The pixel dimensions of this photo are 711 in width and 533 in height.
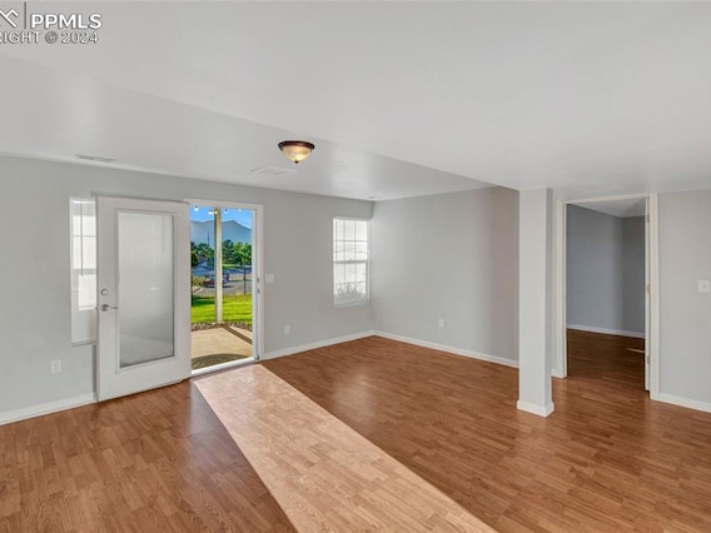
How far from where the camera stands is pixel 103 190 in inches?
151

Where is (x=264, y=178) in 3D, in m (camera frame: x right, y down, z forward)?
(-1.08, -1.05, 4.43)

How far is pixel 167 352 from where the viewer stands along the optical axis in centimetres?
429

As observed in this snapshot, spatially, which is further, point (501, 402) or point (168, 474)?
point (501, 402)

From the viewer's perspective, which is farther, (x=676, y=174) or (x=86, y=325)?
(x=86, y=325)

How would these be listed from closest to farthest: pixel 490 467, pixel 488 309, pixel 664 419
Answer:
1. pixel 490 467
2. pixel 664 419
3. pixel 488 309

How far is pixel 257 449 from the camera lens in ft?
9.48

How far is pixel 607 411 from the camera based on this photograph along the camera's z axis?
364cm

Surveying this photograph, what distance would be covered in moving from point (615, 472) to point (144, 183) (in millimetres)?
4965

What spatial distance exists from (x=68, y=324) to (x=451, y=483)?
12.3 ft

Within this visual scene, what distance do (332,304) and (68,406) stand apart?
11.7ft

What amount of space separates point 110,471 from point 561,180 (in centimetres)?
419

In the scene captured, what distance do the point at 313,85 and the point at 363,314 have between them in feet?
17.8

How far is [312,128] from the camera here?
1971 mm

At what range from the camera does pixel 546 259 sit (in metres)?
3.66

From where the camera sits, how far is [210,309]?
356 inches

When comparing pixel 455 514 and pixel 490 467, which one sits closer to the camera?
pixel 455 514

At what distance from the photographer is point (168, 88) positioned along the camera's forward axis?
147cm

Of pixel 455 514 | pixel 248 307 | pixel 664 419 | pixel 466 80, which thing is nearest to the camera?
pixel 466 80

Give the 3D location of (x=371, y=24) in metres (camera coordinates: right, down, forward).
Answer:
(0.04, -0.70, 1.09)

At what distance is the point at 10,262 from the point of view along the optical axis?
3322mm

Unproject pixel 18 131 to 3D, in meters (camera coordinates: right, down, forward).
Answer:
(-2.43, -0.97, 2.64)

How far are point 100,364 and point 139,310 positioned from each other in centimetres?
65
